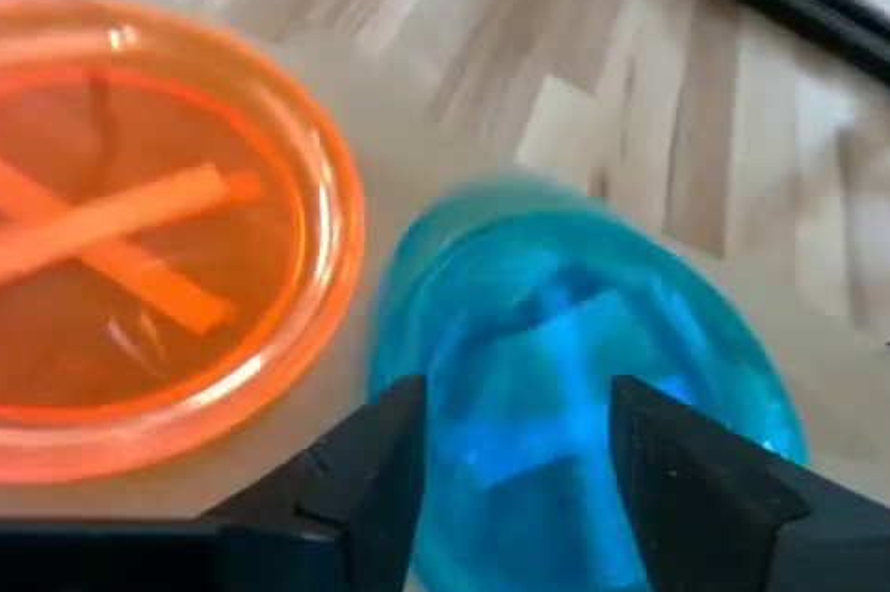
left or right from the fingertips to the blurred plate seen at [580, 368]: Right
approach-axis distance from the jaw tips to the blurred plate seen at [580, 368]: 10.0 cm
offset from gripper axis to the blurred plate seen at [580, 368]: Right 2.8 cm; down 4.2 cm
